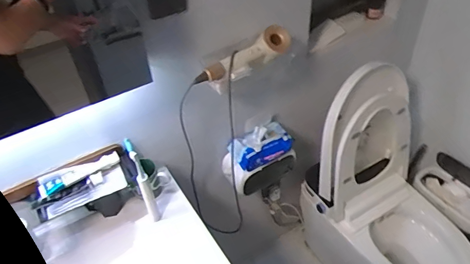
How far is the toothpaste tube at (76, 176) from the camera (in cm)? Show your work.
Edges: (38, 192), (117, 152)
Physical span ≈ 21.1 cm
Span in the image = √((117 - 38)² + (192 - 152)²) = 89 px
Focal length ≈ 400 px
Depth = focal length × physical span / span in the image = 400 × 21.1 / 89 = 94.8 cm
